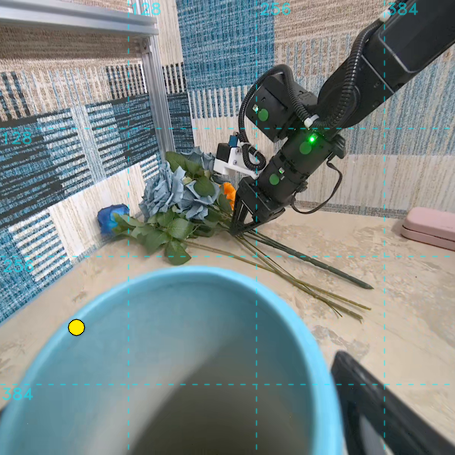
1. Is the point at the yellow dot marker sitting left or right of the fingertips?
Left
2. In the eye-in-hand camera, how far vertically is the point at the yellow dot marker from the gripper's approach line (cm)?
2.9 cm up
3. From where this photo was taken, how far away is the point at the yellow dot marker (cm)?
About 7.3 cm
